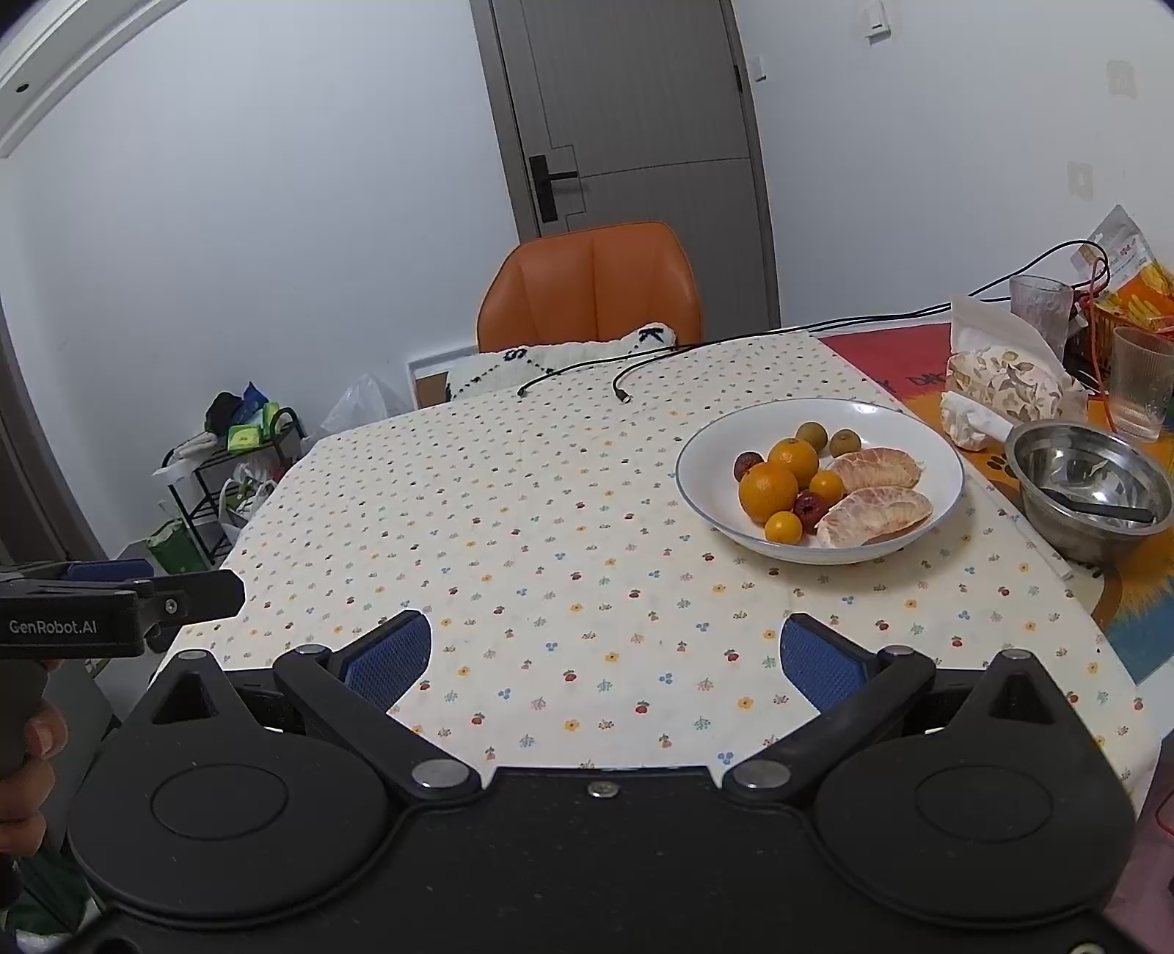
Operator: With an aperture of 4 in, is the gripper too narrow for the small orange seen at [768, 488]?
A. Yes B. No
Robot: B.
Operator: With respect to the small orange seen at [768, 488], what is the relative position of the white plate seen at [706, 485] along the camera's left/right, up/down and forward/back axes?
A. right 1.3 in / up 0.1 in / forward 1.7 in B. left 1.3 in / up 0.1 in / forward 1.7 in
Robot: B.
